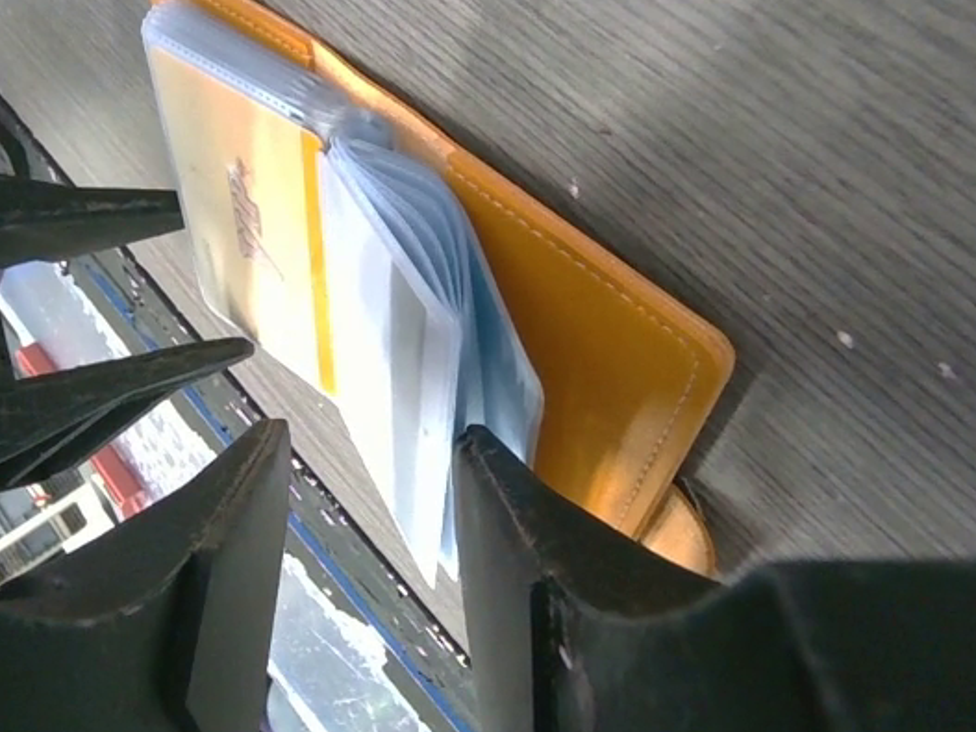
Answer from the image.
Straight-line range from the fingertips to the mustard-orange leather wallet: 0.05m.
